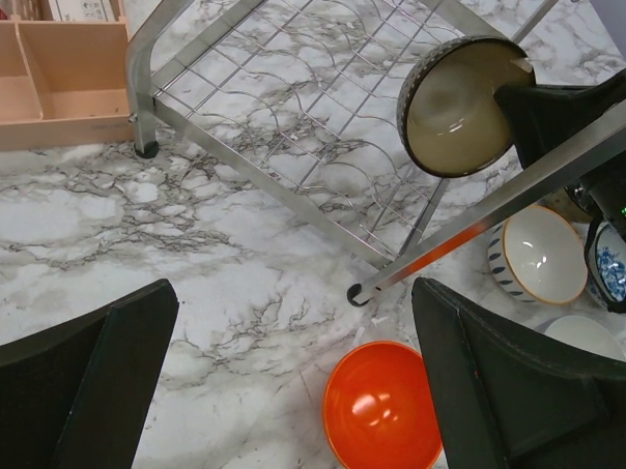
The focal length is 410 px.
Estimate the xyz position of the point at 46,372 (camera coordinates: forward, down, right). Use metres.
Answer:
(0.076, 0.026, -0.051)

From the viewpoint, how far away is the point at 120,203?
1.266 ft

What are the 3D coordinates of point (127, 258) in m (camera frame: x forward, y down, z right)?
(0.371, 0.022, -0.170)

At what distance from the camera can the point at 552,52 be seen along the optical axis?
653 millimetres

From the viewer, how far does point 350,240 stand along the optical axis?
1.208ft

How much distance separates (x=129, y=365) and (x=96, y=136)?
0.345 metres

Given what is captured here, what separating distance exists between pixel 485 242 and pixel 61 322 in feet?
1.476

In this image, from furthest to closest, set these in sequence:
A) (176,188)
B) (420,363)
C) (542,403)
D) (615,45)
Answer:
(615,45), (176,188), (420,363), (542,403)

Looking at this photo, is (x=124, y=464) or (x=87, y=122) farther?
(x=87, y=122)

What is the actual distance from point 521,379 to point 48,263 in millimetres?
387

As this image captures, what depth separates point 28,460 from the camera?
0.072 meters

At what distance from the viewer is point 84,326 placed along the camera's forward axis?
95 mm

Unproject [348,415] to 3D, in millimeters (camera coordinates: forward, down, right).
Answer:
(354, 159, 31)

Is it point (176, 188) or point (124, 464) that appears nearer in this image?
point (124, 464)

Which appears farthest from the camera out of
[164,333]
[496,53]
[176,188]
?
[176,188]

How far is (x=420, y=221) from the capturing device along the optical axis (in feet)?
1.396

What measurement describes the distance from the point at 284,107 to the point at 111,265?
0.837ft

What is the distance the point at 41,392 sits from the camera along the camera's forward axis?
7.5 cm

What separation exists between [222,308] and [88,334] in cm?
29.3

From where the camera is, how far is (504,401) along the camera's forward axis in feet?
0.265

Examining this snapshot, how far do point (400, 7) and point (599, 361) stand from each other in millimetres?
628

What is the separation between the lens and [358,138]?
19.22 inches

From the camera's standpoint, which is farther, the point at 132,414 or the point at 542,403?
the point at 132,414
